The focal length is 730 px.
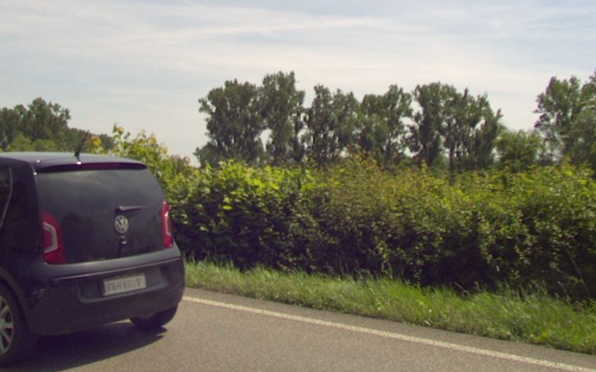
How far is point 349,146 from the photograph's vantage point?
11083mm

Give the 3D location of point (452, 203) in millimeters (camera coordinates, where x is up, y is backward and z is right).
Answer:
(-183, -8942, 1800)

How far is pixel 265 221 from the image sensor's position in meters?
4.52

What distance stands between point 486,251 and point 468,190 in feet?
5.10

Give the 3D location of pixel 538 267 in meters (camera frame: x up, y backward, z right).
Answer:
(-0.81, -8.10, 2.50)

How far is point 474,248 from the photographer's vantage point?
870 cm

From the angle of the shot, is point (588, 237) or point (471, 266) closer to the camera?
point (588, 237)

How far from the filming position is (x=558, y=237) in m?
8.15

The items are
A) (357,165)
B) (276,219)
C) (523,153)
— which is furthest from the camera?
(523,153)

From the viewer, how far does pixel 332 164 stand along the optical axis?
11.2 meters

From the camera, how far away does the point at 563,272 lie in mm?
8092

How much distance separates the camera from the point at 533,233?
27.2 feet

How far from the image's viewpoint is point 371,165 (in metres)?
11.8

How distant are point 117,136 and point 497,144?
2257 centimetres

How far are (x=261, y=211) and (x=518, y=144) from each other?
2901 cm

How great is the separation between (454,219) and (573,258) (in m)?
1.42

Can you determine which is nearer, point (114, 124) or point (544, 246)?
point (544, 246)

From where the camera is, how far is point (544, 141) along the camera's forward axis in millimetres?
31642

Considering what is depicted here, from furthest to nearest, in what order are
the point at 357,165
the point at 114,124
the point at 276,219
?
the point at 114,124 > the point at 357,165 > the point at 276,219

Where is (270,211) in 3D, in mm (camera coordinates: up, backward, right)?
(-152, -4519, -182)

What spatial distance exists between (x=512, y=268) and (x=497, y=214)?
64 cm

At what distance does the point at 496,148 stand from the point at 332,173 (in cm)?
2166
